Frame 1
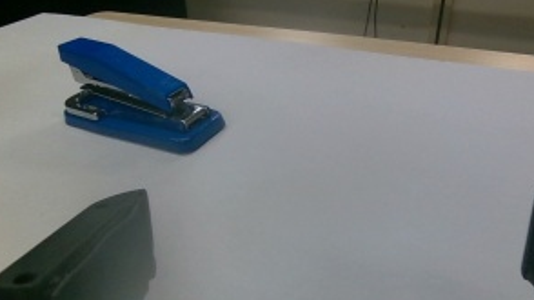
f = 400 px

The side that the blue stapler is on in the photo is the left.
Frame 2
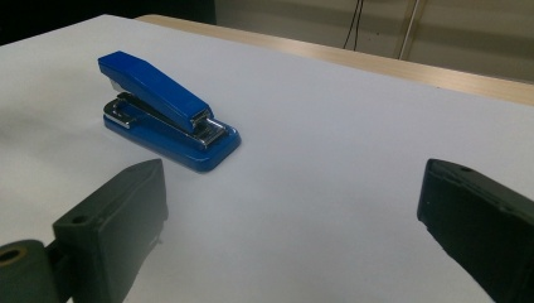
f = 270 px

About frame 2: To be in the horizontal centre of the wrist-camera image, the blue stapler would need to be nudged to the right.
